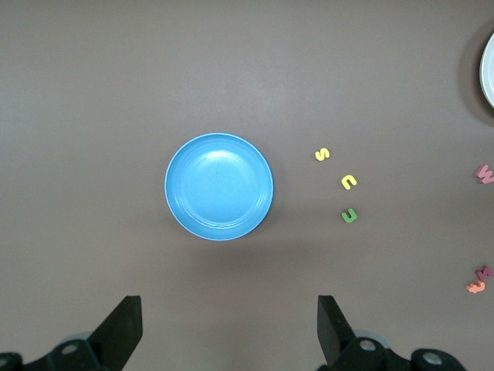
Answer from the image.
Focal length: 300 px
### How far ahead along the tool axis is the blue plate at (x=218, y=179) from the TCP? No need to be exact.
About 40 cm, forward only.

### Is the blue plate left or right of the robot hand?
I'm going with left.

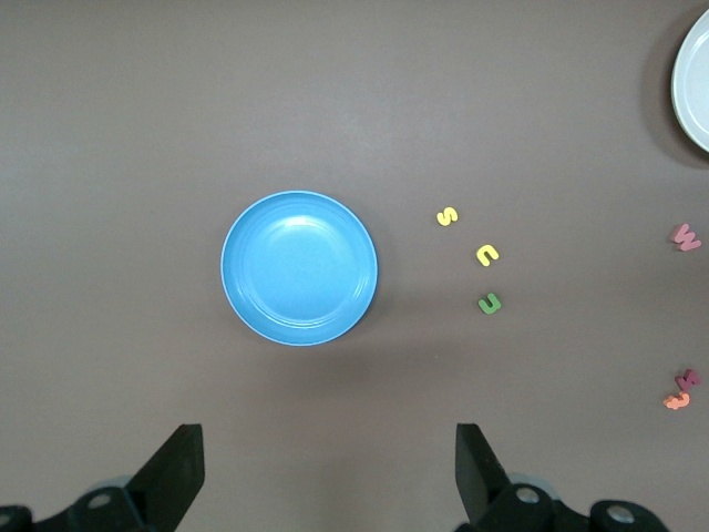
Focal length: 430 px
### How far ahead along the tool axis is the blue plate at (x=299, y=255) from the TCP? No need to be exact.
About 40 cm, forward only.

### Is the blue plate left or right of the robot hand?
I'm going with left.

